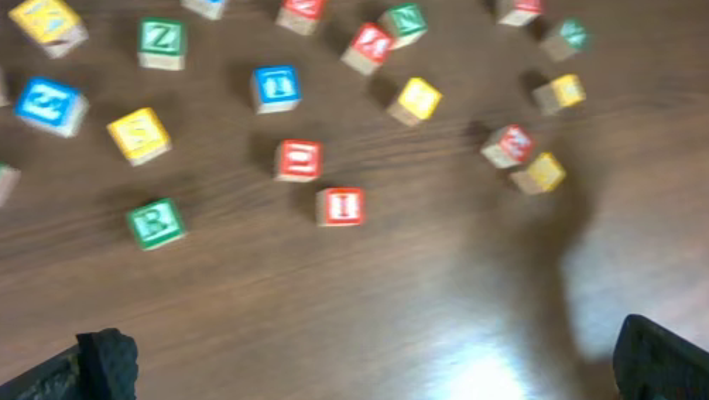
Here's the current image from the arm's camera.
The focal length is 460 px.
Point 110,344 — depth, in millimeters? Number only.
88
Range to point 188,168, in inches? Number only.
15.1
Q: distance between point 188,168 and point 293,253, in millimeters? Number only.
113
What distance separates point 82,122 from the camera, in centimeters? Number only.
36.1
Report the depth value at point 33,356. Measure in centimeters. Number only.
33.5
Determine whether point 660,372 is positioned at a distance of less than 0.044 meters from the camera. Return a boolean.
false
